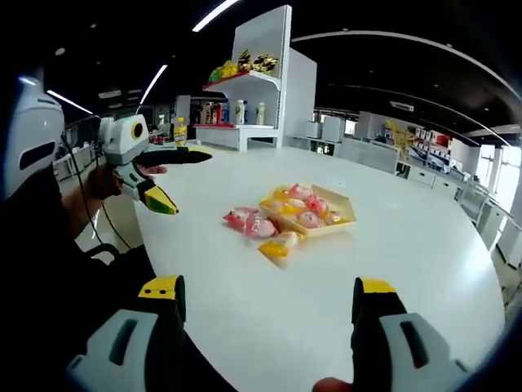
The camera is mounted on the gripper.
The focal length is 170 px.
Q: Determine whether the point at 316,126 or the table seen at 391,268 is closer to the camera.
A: The table seen at 391,268
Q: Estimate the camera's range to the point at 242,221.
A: 30.9 centimeters
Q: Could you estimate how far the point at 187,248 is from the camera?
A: 24.8 centimeters
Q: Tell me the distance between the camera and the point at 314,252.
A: 26.4 centimeters
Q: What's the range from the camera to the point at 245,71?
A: 86.7 centimeters
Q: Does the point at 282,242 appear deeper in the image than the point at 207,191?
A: No
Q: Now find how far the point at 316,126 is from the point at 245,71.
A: 193.7 centimeters
